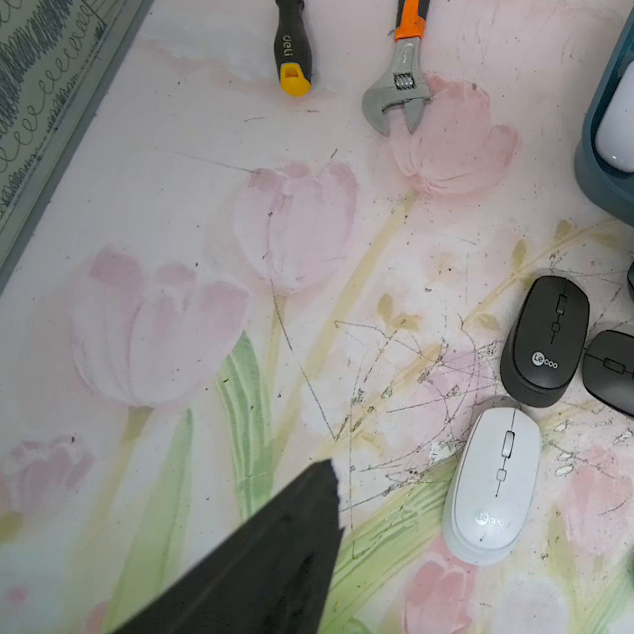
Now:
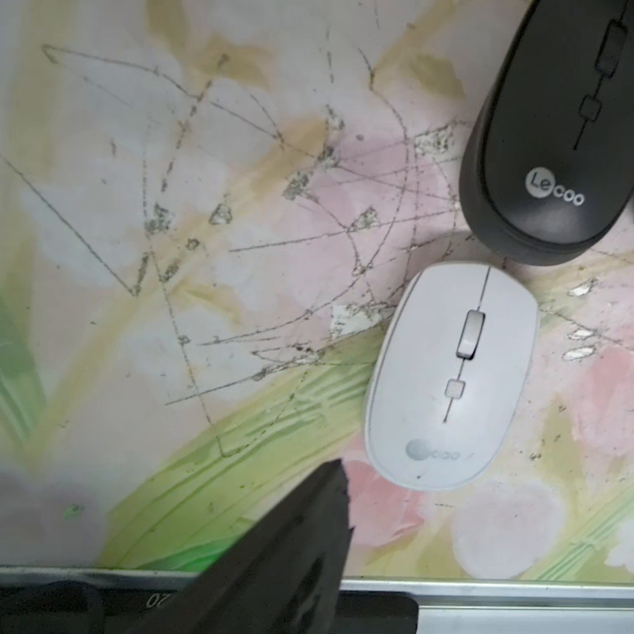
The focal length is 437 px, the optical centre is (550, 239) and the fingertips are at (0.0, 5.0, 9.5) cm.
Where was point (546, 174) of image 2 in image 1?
[540, 354]
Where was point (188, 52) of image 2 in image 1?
[390, 319]
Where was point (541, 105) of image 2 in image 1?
[536, 326]
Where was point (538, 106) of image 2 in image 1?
[535, 327]
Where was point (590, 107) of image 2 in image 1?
[555, 326]
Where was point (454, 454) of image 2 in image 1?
[501, 521]
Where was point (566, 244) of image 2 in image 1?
[552, 388]
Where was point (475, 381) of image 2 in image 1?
[511, 470]
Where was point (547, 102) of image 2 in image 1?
[538, 325]
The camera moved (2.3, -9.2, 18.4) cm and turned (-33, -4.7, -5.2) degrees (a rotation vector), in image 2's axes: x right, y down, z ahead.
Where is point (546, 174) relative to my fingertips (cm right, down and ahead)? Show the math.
Match in image 1: (540, 354)
Lens distortion: small, but non-square pixels can throw off triangulation
Depth by eye ~ 14.0 cm
Right of the camera = (x - centre x) * depth / focal length = (546 - 550) * 14.0 / 437 = -0.1 cm
Down from the camera = (y - centre y) * depth / focal length = (174 - 239) * 14.0 / 437 = -2.1 cm
From the fingertips = (right, down, depth) - fingertips = (-0.1, -2.1, 14.0) - (0.0, 5.0, 9.5) = (-0.1, -7.1, 4.5) cm
Between the fingers? no
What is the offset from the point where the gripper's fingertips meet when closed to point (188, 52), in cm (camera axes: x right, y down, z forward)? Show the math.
Match in image 1: (390, 319)
Lens distortion: small
Without the rotation = (390, 319) rotated by (33, 4.7, 5.2) degrees = (425, 44)
Disparity in x = 425 - 188 = 237 px
Pixels from centre = 425 - 550 = -125 px
Depth = (focal length * move right - pixels from centre * move ahead) / disparity = (437 * 2.3 - (-125) * 18.4) / 237 = (1005.1 - (-2300)) / 237 = 3305.1 / 237 = 13.9 cm
Right of the camera ~ -11.5 cm
Down from the camera ~ -5.6 cm
From the fingertips = (right, down, depth) - fingertips = (-11.5, -5.6, 13.9) - (0.0, 5.0, 9.5) = (-11.5, -10.6, 4.4) cm
Between the fingers? no
